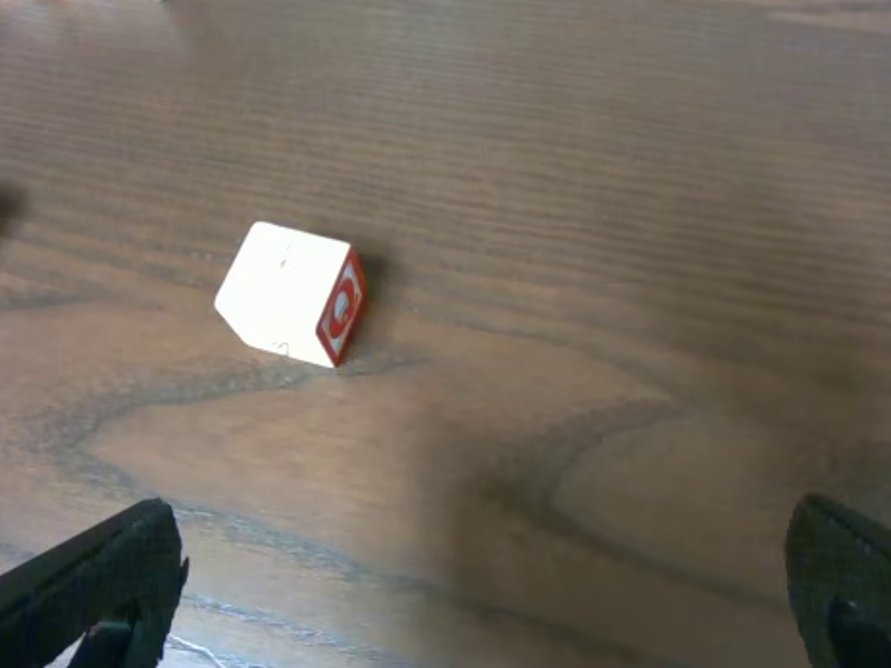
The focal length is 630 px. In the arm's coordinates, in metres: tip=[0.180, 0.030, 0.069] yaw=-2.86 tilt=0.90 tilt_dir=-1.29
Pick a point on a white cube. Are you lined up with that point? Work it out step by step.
White cube: at (291, 291)
Going straight down, the gripper lands at: (475, 586)
Offset right in the picture ~ -0.051 m
Offset up in the picture ~ 0.072 m
Picture right, in the arm's axes = (cos(yaw), sin(yaw)) = (cos(-2.86), sin(-2.86)) = (-0.961, -0.278)
Picture up, in the arm's axes = (-sin(yaw), cos(yaw)) = (0.278, -0.961)
Move = offset right * picture right + offset up * picture up = -0.051 * (-0.961, -0.278) + 0.072 * (0.278, -0.961) = (0.069, -0.055) m
Target = tip + move = (0.180, 0.030) + (0.069, -0.055) = (0.249, -0.025) m
Length of the move = sqrt(0.069**2 + (-0.055)**2) = 0.088 m
Lined up (within 0.02 m)? 0.088 >= 0.02, so no
